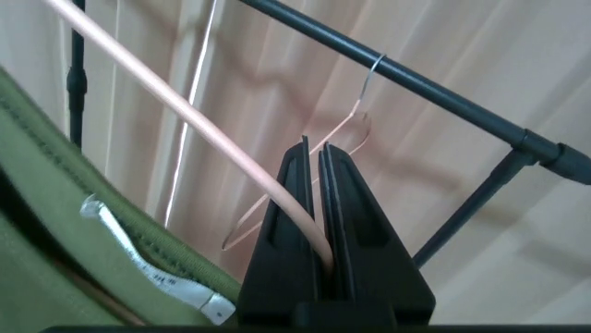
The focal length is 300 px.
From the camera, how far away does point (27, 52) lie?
2.351 feet

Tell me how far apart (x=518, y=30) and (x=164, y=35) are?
59.7 cm

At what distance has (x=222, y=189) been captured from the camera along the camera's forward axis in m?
0.787

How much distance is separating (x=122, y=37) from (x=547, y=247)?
0.984 m

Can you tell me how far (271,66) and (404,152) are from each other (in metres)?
0.314

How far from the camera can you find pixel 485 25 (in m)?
0.435

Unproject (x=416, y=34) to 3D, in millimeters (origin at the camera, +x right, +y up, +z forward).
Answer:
(198, 219, 481)

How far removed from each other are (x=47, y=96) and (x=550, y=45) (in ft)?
3.654

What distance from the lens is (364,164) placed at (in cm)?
63.4

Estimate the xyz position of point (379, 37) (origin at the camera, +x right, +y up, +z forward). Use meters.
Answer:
(0.143, 0.222, 0.500)

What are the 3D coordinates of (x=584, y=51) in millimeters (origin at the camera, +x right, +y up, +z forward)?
(410, 166, 413)

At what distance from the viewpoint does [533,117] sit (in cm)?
48.2

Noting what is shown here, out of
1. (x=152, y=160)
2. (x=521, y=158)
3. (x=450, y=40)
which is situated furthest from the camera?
(x=152, y=160)

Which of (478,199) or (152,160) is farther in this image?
(152,160)

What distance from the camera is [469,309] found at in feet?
2.468

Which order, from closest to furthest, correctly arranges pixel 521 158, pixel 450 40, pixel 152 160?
pixel 521 158
pixel 450 40
pixel 152 160

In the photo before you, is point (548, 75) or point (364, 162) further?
point (364, 162)

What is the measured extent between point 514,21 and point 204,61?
0.530 metres

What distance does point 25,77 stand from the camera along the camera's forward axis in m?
0.758

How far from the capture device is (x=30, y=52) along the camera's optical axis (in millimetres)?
718

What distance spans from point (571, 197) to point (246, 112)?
657 millimetres

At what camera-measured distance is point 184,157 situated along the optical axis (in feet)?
2.479

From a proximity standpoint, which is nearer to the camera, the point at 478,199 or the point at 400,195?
the point at 478,199
